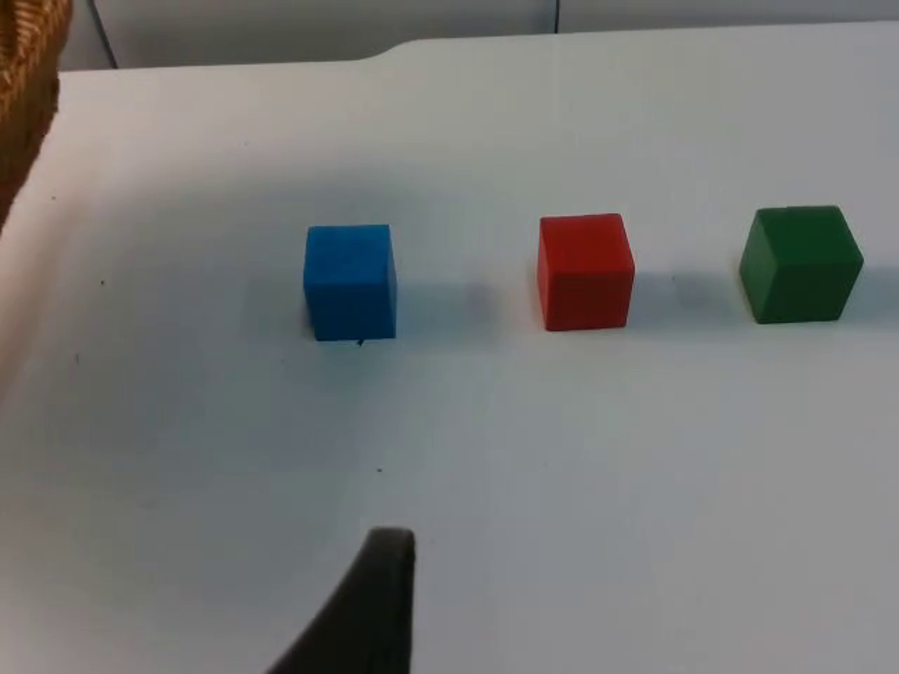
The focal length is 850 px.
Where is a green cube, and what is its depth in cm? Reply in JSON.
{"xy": [801, 266], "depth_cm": 48.8}
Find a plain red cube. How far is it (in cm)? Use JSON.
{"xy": [585, 266], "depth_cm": 49.3}
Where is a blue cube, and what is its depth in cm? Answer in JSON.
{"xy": [347, 274], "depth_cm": 49.3}
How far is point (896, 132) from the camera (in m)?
0.635
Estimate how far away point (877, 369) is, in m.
0.494
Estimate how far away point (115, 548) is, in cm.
44.3
